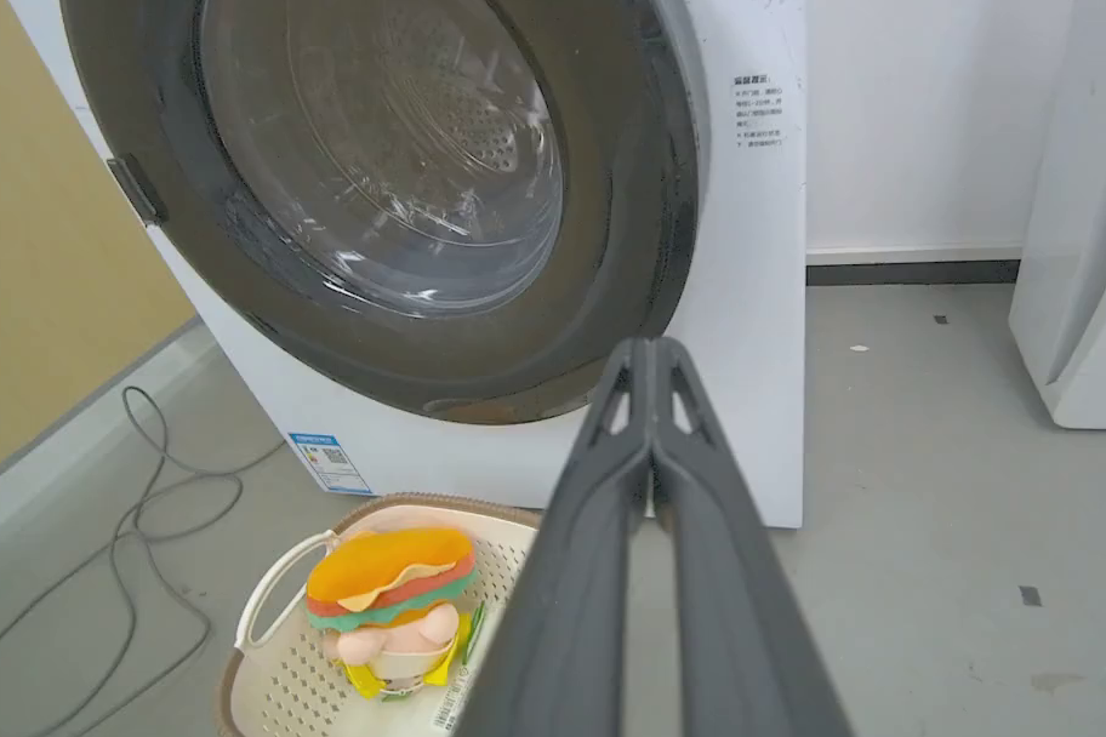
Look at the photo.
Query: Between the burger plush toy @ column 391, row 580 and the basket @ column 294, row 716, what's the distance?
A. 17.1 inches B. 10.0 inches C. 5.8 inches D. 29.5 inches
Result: C.
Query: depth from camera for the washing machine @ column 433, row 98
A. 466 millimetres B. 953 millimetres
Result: A.
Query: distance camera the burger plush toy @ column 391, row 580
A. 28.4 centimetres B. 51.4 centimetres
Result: B.
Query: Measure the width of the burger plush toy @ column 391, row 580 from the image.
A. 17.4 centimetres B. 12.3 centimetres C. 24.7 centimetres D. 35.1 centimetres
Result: B.
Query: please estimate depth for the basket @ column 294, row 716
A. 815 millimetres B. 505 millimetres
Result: B.
